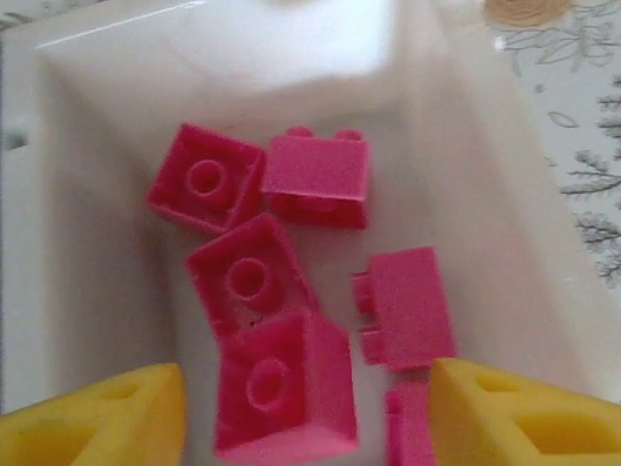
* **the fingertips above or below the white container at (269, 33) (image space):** below
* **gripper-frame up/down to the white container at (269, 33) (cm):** 5 up
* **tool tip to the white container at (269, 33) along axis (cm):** 9
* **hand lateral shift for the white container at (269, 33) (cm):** 1 left
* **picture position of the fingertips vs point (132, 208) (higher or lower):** lower
